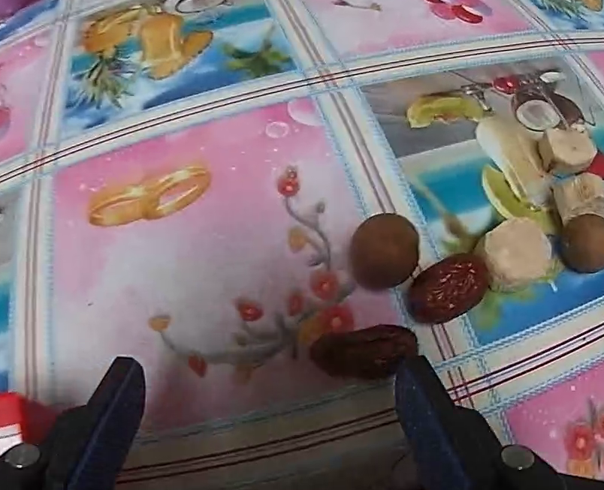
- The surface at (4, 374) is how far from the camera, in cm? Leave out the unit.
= 14.4
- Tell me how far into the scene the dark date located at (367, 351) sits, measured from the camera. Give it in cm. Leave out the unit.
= 13.1
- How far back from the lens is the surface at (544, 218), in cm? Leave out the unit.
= 16.5
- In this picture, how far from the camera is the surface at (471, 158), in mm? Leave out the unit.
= 180
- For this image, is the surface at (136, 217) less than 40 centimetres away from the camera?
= yes
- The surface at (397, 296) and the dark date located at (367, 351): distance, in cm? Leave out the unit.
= 2.9
